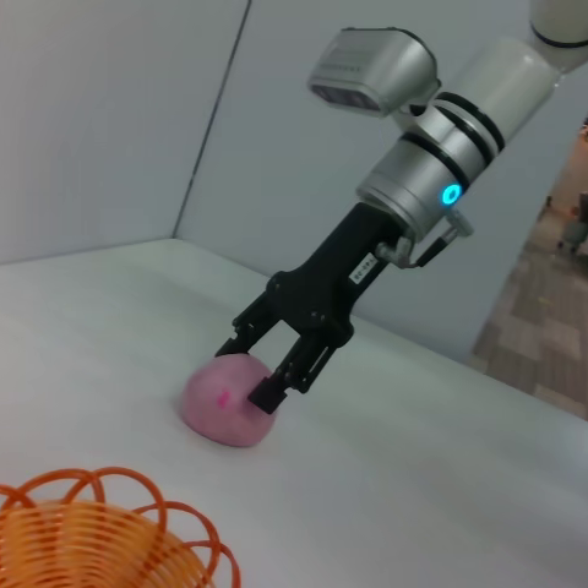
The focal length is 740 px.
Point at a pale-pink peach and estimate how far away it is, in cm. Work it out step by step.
Location: (217, 412)
Opposite edges: (226, 355), (226, 445)
Size in the image = 445 − 355 = 90 px
Actual size ≈ 5.8 cm
Depth = focal length × actual size / size in the image = 740 × 5.8 / 90 = 47.7 cm
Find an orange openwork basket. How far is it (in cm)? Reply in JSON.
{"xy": [41, 539], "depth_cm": 31.3}
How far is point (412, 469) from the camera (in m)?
0.547
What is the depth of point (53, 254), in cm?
70.9
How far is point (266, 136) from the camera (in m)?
0.869
